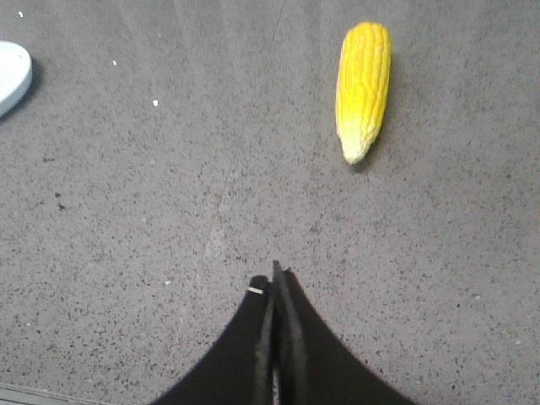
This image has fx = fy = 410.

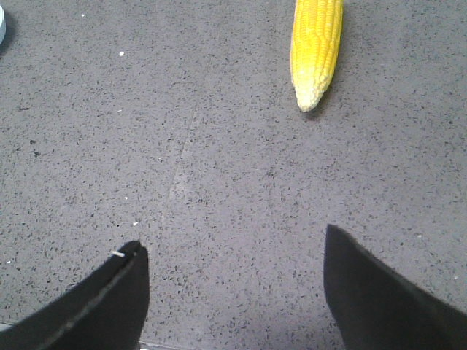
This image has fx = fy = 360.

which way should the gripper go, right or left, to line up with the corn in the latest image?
right
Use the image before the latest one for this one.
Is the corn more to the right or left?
right
